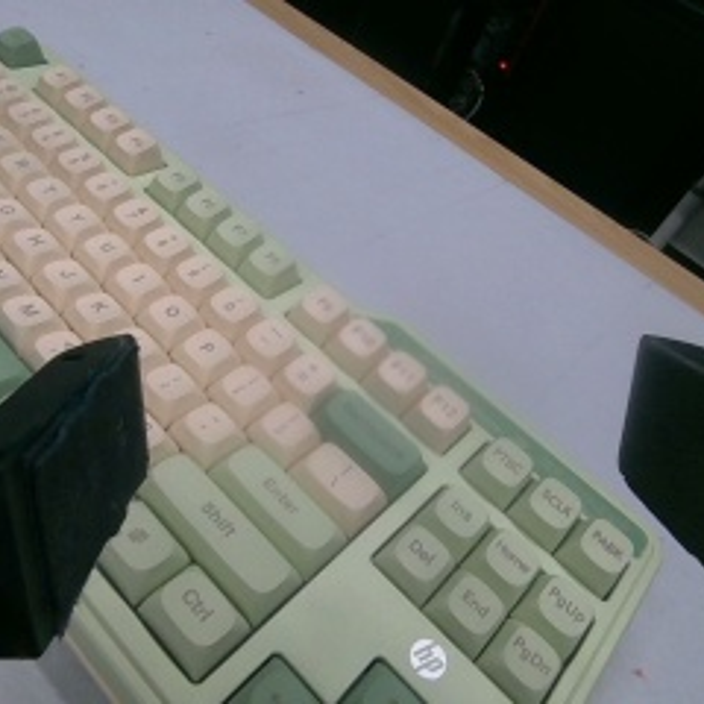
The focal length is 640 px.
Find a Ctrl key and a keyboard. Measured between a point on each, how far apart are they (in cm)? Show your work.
Ctrl key: pixel (189, 614), depth ≈ 15.1 cm
Keyboard: pixel (368, 552), depth ≈ 18.1 cm
Difference in the image plane ≈ 4.4 cm
Depth difference = 18.1 − 15.1 = 3.0 cm
Straight-line distance = √(difference in the image plane² + depth difference²) = √(4.4² + 3.0²) = 5.3 cm
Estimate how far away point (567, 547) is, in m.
0.195
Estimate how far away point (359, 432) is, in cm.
19.9
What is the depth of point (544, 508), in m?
0.196
